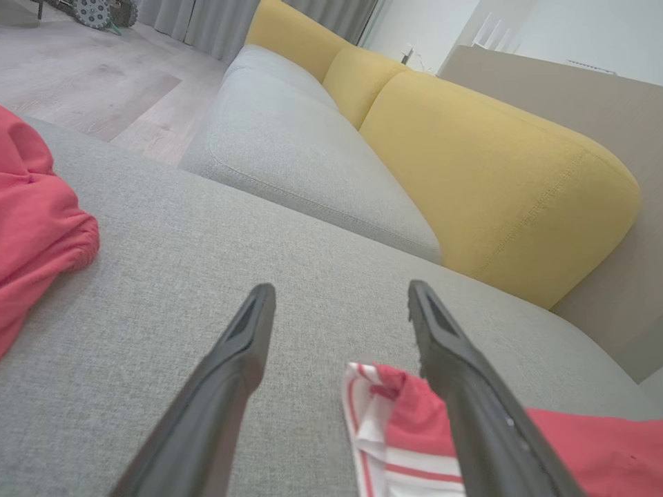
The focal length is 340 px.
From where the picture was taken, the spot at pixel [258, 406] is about 192 mm away.
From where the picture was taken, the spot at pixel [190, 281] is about 245 mm away.
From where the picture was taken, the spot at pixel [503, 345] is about 390 mm away.
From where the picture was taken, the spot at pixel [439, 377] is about 79 mm away.
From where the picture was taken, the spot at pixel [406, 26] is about 2304 mm away.
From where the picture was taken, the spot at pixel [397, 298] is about 359 mm away.
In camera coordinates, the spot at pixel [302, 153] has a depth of 702 mm.
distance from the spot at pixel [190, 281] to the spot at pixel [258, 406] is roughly 104 mm
